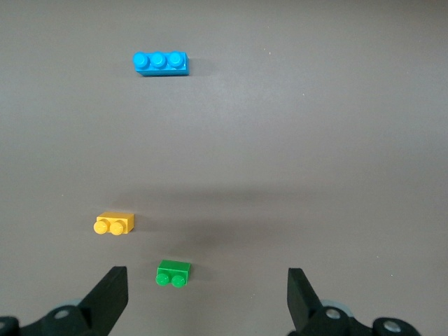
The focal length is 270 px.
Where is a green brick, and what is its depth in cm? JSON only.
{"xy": [171, 272], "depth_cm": 54.7}
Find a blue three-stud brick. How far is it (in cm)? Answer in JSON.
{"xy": [157, 63], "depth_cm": 48.5}
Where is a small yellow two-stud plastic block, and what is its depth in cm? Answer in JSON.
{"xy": [117, 223], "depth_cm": 52.8}
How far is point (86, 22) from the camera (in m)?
0.524
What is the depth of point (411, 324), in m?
0.598
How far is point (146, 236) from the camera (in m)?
0.580
